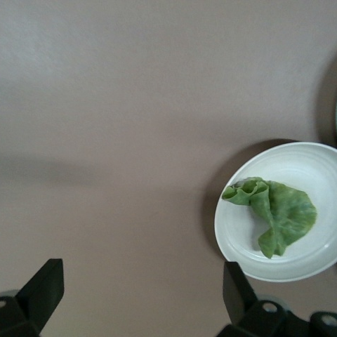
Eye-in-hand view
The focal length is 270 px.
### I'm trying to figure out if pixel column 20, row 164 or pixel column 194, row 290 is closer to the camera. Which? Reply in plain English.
The closer one is pixel column 20, row 164.

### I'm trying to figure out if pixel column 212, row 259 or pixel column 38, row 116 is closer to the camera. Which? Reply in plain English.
The closer one is pixel column 38, row 116.

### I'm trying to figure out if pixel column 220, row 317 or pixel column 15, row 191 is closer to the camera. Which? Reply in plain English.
The closer one is pixel column 15, row 191.

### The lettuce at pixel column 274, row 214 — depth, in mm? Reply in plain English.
Somewhere near 357 mm.

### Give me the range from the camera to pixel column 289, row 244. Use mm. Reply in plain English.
Somewhere near 382 mm.

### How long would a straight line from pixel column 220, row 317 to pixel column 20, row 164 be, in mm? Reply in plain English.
Estimated: 372 mm.

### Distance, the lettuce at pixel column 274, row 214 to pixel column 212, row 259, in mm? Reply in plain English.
~110 mm

